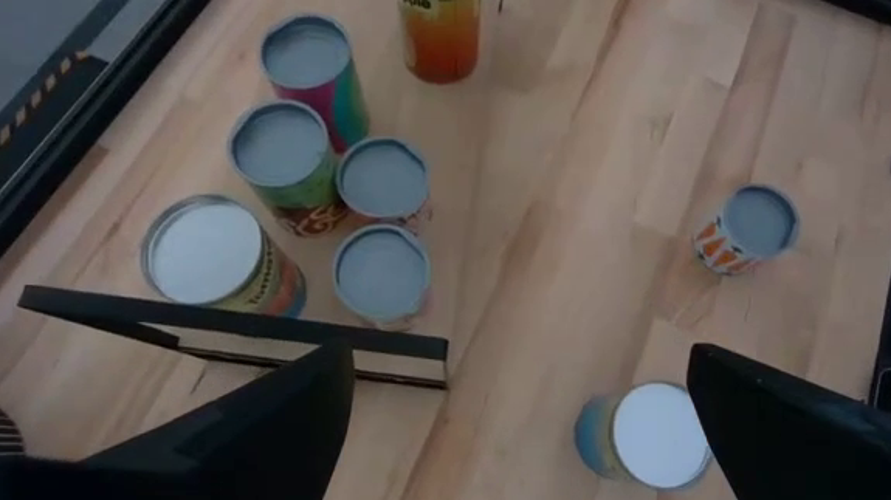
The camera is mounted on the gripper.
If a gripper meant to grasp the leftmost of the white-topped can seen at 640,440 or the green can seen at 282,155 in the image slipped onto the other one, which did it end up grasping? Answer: the white-topped can
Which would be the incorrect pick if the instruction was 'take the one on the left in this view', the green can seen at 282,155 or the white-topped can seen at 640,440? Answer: the white-topped can
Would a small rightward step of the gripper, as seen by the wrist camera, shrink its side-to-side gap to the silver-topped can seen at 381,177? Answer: no
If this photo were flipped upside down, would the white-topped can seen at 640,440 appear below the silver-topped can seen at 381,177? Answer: no
